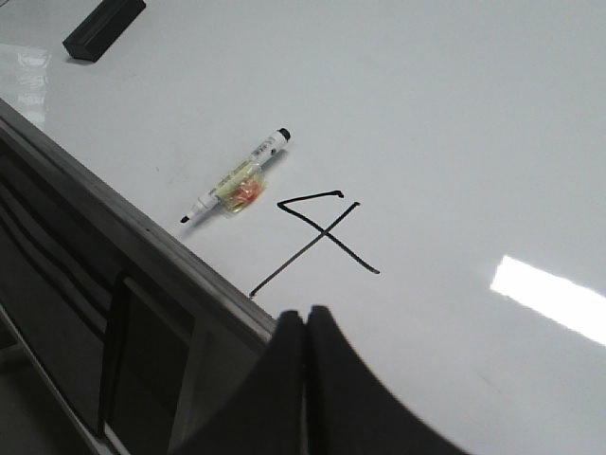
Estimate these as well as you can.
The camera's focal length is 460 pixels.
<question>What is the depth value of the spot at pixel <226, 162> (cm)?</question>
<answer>about 48 cm</answer>
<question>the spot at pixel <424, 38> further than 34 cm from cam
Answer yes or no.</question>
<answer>yes</answer>
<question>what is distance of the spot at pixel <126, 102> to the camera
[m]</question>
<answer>about 0.58 m</answer>
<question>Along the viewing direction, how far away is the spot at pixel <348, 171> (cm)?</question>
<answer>about 43 cm</answer>
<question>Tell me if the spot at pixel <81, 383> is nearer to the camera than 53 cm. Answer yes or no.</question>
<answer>no</answer>
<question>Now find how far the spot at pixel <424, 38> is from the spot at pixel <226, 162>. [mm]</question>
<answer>about 247 mm</answer>
